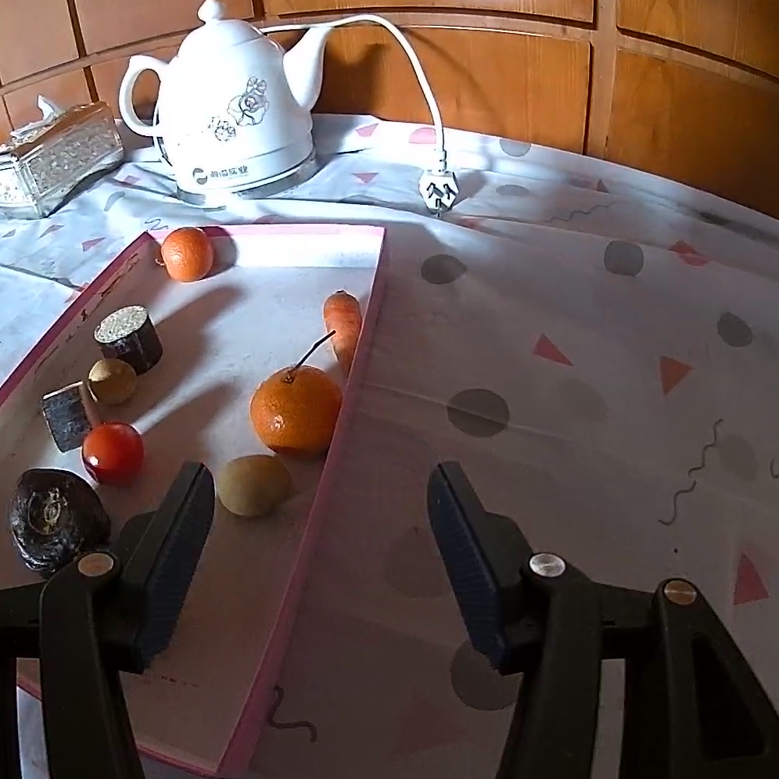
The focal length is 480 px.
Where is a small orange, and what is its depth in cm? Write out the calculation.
Location: (188, 249)
Edge pixels: (178, 228), (196, 280)
Apparent size = √((196 − 178)² + (280 − 228)²) = 55 px
Actual size ≈ 3.8 cm
Depth = focal length × actual size ÷ apparent size = 480 × 3.8 ÷ 55 = 33.2 cm
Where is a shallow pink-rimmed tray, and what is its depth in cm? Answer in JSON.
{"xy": [232, 327], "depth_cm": 28.4}
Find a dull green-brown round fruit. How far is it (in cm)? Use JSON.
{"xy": [253, 486], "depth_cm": 17.8}
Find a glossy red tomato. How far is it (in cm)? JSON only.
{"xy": [110, 446], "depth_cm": 19.5}
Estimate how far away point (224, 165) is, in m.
0.414
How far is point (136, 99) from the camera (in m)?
0.655
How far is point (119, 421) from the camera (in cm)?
23.6
